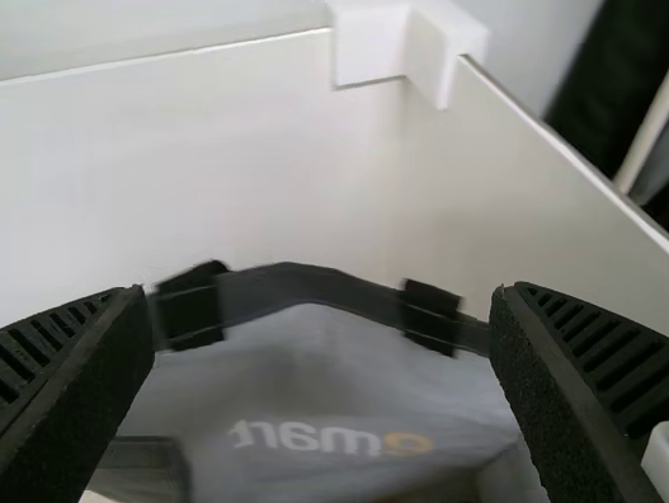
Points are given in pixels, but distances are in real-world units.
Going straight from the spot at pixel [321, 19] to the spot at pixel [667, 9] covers 0.425 metres.
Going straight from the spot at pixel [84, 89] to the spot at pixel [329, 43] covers 0.189 metres.
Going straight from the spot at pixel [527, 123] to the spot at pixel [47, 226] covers 0.398 metres.
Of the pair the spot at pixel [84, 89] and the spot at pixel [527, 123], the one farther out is the spot at pixel [84, 89].
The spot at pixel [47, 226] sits 0.442 metres from the camera.
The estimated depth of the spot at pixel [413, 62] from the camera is 0.415 metres.
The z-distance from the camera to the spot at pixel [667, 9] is 0.556 metres.
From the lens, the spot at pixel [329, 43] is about 0.409 metres away.
